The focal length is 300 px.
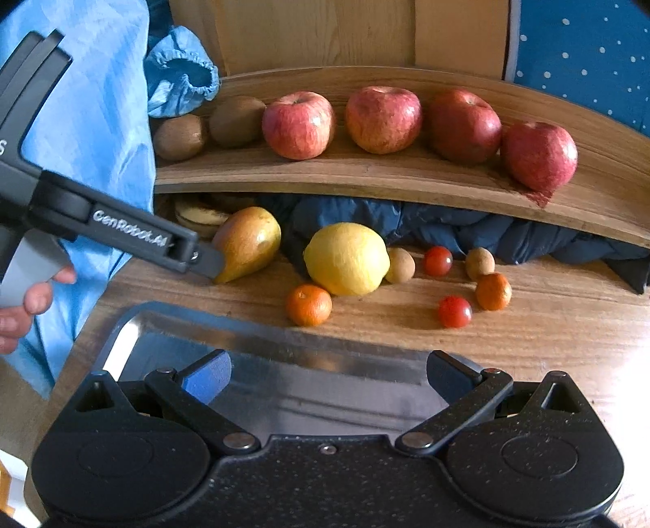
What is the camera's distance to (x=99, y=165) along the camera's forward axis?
0.215m

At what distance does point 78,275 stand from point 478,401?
1.111ft

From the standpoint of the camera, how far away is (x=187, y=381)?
0.087 meters

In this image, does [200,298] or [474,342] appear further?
[200,298]

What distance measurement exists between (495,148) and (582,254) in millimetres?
141

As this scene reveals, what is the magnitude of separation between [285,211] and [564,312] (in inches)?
10.62

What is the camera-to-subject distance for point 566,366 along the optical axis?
0.581 feet

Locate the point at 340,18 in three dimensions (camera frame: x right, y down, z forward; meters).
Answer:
(0.011, -0.249, 0.209)

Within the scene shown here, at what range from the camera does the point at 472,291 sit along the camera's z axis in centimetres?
23.1

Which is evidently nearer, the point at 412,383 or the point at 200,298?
the point at 412,383

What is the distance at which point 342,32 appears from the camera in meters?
0.222

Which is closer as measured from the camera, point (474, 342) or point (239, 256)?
point (474, 342)

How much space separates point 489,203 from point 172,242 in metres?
0.216

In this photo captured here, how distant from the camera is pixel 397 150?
0.777 ft

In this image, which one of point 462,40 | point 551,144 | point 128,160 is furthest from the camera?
point 128,160

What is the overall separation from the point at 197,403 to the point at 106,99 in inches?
11.81

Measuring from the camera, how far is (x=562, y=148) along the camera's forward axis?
0.529 feet

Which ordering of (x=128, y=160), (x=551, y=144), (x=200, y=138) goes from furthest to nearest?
(x=200, y=138) → (x=128, y=160) → (x=551, y=144)

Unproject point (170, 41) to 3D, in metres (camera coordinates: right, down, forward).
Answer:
(-0.154, -0.230, 0.195)

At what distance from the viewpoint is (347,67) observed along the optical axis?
0.762 ft

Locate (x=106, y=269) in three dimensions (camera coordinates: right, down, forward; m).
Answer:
(-0.234, -0.010, 0.256)

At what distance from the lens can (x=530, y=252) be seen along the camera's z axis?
0.753ft

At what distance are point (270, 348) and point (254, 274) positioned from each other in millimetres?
82
